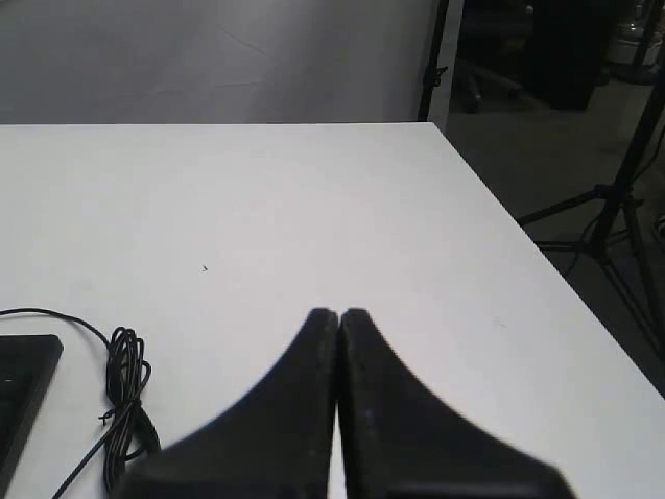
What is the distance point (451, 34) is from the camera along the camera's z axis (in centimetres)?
106.1

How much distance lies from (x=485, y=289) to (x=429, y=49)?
0.772m

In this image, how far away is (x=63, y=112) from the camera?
34.88 inches

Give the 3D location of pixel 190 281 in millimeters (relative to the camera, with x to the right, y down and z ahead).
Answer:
(-105, 24, 384)

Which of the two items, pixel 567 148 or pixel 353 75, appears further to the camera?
pixel 567 148

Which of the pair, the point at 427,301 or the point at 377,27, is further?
the point at 377,27

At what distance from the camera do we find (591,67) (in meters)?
2.362

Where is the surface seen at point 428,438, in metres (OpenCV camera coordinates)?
(0.012, 0.023, 0.064)

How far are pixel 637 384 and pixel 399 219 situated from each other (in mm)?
220

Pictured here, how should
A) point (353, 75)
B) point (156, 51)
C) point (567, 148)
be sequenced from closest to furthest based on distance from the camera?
point (156, 51), point (353, 75), point (567, 148)

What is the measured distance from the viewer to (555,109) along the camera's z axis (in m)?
2.520

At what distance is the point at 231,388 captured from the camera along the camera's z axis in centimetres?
30.8

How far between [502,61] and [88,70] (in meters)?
2.181

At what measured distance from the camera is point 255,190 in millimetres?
499

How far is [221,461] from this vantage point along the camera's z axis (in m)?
0.058

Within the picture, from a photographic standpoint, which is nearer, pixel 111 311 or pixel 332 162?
pixel 111 311

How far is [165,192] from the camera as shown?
487mm

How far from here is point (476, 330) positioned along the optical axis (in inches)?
13.92

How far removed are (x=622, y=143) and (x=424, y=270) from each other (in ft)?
7.225

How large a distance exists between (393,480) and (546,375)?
0.305m

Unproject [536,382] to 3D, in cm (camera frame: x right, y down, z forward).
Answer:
(12.4, 8.1, 32.0)

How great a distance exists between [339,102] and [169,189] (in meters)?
0.608

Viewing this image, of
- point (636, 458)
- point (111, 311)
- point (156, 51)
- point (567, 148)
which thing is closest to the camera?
point (636, 458)
